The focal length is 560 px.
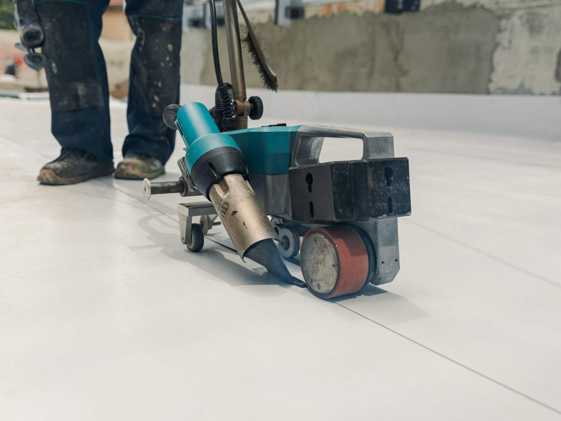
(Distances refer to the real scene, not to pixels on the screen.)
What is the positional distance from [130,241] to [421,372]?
75 centimetres

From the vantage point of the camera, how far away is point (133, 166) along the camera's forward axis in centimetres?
189

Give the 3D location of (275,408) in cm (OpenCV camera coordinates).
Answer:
(-1, 21, 58)

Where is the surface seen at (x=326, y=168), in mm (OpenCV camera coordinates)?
(68, -61, 820)

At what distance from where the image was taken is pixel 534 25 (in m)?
3.95

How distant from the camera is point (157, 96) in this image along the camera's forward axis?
1.89 meters

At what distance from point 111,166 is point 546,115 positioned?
3.12 metres

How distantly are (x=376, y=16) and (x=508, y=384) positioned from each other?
4.89 metres

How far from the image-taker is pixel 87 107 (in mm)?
1837

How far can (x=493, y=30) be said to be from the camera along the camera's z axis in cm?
419

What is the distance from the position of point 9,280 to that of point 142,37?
1.13m

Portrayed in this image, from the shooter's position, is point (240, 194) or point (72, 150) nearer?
point (240, 194)

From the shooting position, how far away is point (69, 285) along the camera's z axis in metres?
0.93

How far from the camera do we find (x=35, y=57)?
183 centimetres

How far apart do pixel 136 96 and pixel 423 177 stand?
3.65 ft

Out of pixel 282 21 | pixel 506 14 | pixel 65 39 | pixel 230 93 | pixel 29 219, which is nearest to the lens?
pixel 230 93

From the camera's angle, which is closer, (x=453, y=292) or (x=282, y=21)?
(x=453, y=292)

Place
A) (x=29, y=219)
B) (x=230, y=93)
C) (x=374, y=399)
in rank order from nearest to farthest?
1. (x=374, y=399)
2. (x=230, y=93)
3. (x=29, y=219)

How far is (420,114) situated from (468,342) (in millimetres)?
4127

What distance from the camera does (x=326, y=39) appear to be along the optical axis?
560cm

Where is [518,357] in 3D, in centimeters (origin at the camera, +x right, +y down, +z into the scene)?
(31, 19, 71)

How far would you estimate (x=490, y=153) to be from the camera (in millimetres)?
3060

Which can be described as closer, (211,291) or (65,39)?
(211,291)
